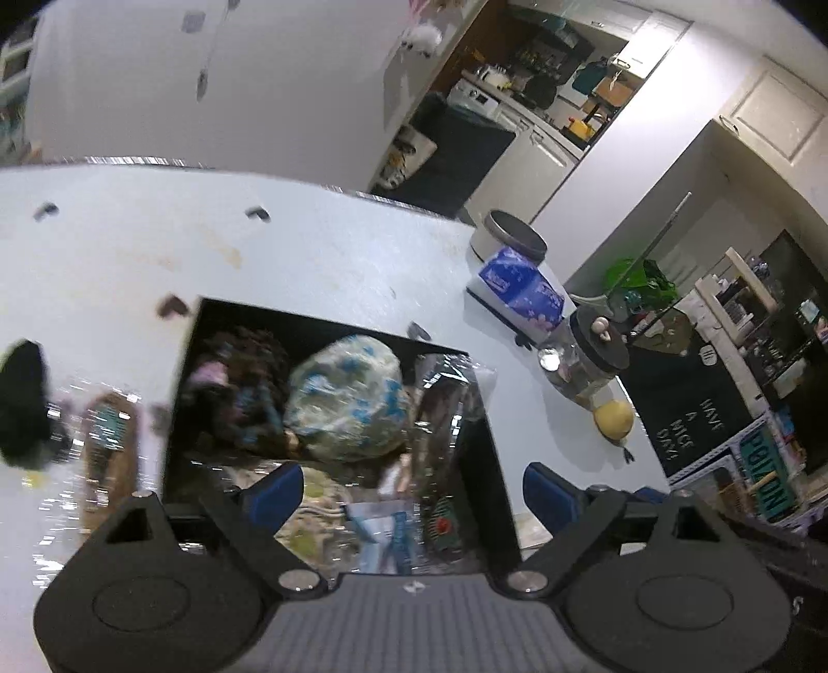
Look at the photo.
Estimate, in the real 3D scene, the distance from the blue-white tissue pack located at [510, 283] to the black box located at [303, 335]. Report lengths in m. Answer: 0.299
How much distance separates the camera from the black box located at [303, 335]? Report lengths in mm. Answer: 247
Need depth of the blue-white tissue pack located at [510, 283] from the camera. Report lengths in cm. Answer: 45.7
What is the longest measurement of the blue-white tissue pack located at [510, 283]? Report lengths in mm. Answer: 118
